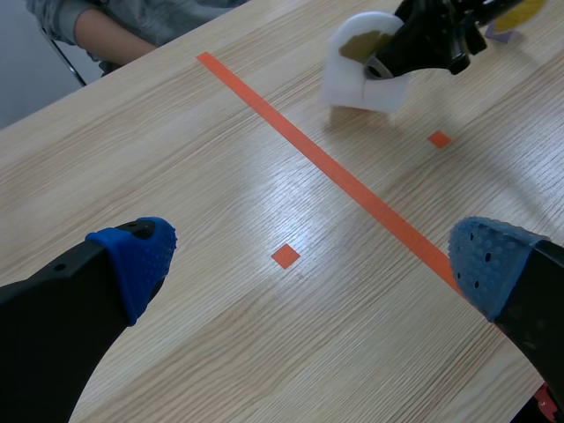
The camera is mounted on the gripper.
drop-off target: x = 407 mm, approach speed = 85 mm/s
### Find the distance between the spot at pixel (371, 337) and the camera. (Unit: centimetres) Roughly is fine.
29

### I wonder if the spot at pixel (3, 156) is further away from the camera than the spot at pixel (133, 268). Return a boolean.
true

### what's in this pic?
A wrist-camera view of a light wooden table marked with an orange tape line and small orange squares, with black and blue gripper fingers in the foreground and another black gripper at a white object.

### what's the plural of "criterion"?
The plural of "criterion" is "criteria".

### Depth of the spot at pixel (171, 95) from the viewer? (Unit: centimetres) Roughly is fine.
45

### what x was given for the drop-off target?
The drop-off target's x is 407 mm.

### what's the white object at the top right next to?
a black gripper

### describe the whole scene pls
A light wood-grain tabletop fills most of the view, with a long orange stripe and two small orange squares on it. Black gripper fingers with blue textured tips come in from the left and right edges, and a second black gripper is at a white object near the top. Part of a person in a grey top is visible at the upper left.

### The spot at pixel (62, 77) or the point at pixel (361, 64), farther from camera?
spot at pixel (62, 77)

